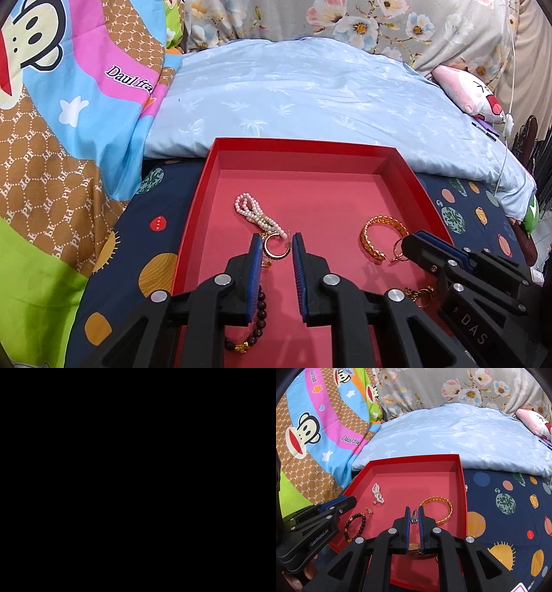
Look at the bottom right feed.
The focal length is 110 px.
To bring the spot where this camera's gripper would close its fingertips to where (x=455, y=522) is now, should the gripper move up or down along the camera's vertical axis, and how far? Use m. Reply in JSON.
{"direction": "down", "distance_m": 0.026}

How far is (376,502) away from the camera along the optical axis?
0.742ft

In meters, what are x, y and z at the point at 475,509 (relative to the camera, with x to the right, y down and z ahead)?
(0.109, 0.045, 0.164)

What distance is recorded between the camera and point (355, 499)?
14.4 centimetres

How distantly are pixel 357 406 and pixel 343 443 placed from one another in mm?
300

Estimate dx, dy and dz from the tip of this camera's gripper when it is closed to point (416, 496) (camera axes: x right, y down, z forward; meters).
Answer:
(0.002, -0.011, 0.087)

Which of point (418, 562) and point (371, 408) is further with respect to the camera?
point (371, 408)

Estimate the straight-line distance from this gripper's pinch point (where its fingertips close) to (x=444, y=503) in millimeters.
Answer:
79

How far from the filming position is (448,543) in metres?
0.062

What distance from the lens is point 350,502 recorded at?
13.4 centimetres

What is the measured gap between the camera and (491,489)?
7.23 inches

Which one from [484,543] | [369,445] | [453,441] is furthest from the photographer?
[369,445]

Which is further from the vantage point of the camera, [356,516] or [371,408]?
[371,408]

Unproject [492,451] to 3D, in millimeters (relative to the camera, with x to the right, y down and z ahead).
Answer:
(206, -88, 220)

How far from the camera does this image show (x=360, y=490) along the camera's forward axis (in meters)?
0.252

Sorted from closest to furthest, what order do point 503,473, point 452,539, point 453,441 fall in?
point 452,539 < point 503,473 < point 453,441

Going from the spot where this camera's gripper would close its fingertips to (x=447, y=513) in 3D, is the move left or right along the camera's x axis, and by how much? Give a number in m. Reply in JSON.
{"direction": "right", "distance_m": 0.055}

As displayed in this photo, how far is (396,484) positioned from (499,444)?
13.24 inches

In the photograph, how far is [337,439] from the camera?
14.78 inches

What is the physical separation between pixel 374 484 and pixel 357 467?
0.116m

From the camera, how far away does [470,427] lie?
0.367 meters

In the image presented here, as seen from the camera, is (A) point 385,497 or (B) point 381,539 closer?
(B) point 381,539

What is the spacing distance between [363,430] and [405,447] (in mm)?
324

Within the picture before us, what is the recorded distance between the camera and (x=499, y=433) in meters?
0.310

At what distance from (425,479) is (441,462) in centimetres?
5.2

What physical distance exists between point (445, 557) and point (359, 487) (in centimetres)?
25.7

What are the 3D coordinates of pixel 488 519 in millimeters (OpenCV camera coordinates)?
(124, 61, 142)
